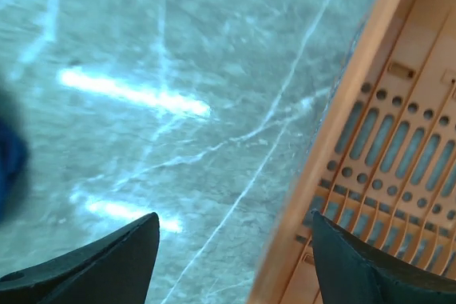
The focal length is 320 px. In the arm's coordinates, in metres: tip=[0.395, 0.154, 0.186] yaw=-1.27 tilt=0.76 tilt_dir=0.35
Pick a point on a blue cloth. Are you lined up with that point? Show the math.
Blue cloth: at (5, 154)
Going straight down, the gripper lands at: (249, 181)
Gap right in the image ≈ -0.254 m
Gap up in the image ≈ 0.029 m
Image right, in the arm's axes = (cos(yaw), sin(yaw)) = (cos(-1.27), sin(-1.27)) = (0.296, -0.955)
Image up, in the arm's axes = (-sin(yaw), cos(yaw)) = (0.955, 0.296)
Move = gap right * image right + gap up * image up = -0.254 * (0.296, -0.955) + 0.029 * (0.955, 0.296) = (-0.047, 0.251) m
New position = tip + move = (0.395, 0.154) + (-0.047, 0.251) = (0.348, 0.405) m
Length of the move = sqrt((-0.047)^2 + 0.251^2) = 0.255 m
Lined up (within 0.02 m)? 0.255 >= 0.02, so no
